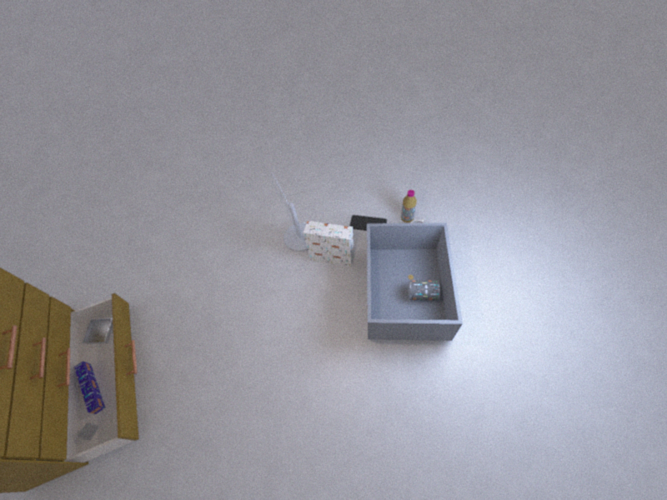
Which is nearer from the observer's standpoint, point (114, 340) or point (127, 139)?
point (114, 340)

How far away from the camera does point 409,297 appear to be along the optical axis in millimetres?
1297

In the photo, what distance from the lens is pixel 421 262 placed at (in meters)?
1.422

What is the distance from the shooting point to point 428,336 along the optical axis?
1.211m

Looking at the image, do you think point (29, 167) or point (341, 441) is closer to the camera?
point (341, 441)

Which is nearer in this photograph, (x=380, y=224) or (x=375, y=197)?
(x=380, y=224)

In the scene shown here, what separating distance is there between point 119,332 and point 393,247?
109.5 centimetres

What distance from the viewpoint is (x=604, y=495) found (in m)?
0.975

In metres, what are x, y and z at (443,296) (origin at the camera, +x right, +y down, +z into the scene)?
(0.419, 0.177, 1.330)

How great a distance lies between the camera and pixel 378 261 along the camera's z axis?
56.74 inches

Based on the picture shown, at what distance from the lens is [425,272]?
54.96 inches

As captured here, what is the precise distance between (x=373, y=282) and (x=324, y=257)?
0.224m

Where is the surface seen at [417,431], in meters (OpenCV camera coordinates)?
(0.265, 0.573, 1.099)

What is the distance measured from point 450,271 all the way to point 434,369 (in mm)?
342

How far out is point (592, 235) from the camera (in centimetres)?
142.6

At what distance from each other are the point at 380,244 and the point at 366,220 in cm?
16.6

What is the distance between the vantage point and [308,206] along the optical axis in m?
1.638
